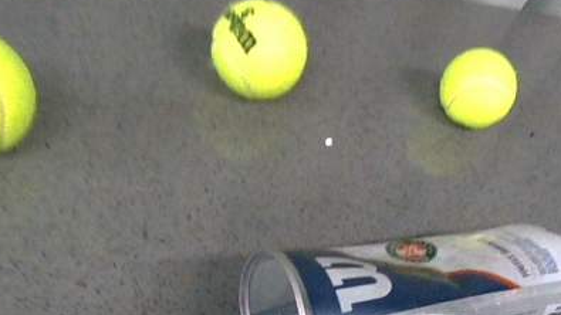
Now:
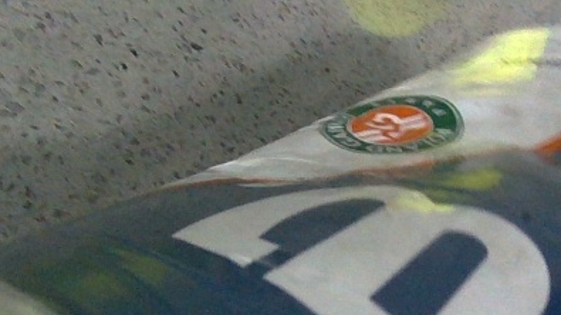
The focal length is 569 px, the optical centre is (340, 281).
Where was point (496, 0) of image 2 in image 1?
[506, 143]
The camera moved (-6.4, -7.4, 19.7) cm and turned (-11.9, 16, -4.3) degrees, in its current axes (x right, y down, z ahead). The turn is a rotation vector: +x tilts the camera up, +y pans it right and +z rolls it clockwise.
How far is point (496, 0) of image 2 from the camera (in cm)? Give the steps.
Match in image 1: (506, 143)
Lens distortion: small
With the camera's turn undone = (506, 143) rotated by (11.9, -16, 4.3) degrees = (363, 26)
Disparity in x = 363 − 496 = -133 px
Pixels from centre = 363 − 340 = 23 px
Depth = (focal length × move right − pixels from centre × move ahead) / disparity = (569 × (-6.4) − 23 × 19.7) / (-133) = (-3641.6 − 453.1) / (-133) = -4094.7 / (-133) = 30.8 cm
